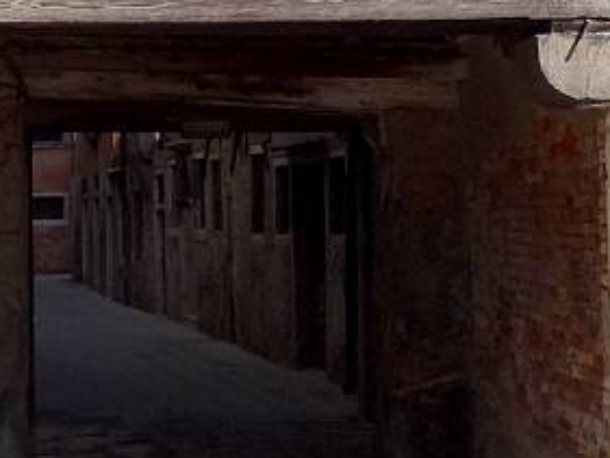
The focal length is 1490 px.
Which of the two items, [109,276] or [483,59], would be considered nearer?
[483,59]

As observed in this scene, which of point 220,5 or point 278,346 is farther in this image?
point 278,346

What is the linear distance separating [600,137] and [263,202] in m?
12.2

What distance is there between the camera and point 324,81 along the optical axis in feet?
27.3

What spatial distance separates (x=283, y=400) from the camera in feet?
44.3

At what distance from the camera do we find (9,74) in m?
8.05

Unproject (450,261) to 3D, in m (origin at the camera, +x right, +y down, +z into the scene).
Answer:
(0.86, 0.19, 8.79)

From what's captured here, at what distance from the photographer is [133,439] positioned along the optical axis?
1092 cm

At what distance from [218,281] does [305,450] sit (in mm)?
10474

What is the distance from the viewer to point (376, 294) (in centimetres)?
948

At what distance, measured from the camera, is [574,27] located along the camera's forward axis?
5.44m

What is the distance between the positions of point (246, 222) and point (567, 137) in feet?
40.6

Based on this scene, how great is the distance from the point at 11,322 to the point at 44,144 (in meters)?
32.6

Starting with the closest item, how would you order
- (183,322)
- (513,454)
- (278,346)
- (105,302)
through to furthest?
1. (513,454)
2. (278,346)
3. (183,322)
4. (105,302)

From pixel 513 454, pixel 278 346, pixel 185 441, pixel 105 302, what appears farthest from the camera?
pixel 105 302

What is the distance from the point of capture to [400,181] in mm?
8790

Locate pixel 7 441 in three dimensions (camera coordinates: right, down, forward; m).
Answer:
(-1.73, 1.24, 8.59)

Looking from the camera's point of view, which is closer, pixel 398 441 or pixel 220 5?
pixel 220 5

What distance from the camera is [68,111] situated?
10.1 metres

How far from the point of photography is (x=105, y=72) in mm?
8193

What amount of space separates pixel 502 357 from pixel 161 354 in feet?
35.4

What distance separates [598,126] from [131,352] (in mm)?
13316

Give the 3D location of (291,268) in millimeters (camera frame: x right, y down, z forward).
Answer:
(-146, 434, 16515)
